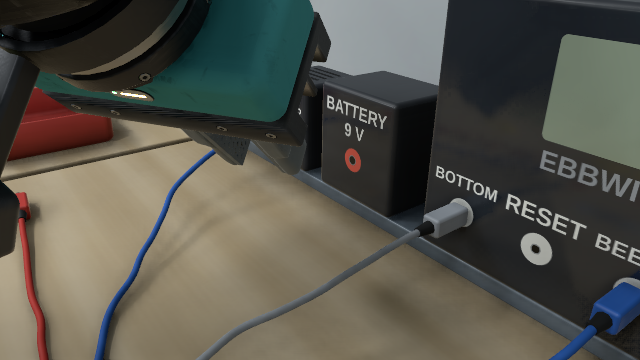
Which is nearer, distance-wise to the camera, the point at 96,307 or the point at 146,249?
the point at 96,307

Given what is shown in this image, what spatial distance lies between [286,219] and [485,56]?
190 millimetres

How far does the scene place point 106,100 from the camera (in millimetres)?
203

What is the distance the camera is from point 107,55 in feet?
0.472

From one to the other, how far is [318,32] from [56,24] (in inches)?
3.49

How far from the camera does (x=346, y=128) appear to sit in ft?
1.252

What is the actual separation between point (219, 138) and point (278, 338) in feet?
0.362

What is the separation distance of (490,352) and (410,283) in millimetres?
67

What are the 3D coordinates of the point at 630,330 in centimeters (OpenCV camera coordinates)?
(14.8, 7.2, 24.7)

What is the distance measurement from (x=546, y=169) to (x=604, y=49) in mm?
63

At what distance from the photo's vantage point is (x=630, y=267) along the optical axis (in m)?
0.239

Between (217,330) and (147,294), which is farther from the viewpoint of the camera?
(147,294)

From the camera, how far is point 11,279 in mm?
320

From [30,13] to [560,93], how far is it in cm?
21.9

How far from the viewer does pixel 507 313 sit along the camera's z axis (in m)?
0.298

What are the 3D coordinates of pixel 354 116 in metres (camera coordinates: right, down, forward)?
(0.025, -0.045, 0.371)

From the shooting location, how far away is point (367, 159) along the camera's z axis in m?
0.371

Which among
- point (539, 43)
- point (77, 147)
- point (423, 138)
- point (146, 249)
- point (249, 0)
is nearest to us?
point (249, 0)

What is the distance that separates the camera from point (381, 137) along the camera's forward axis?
13.92 inches

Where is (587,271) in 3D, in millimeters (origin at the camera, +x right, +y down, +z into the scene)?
(132, 45, 257)

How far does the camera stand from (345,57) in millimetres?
600

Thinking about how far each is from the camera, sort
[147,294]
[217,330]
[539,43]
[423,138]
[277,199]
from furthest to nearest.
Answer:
[277,199], [423,138], [147,294], [217,330], [539,43]

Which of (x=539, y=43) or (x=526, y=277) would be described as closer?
(x=539, y=43)
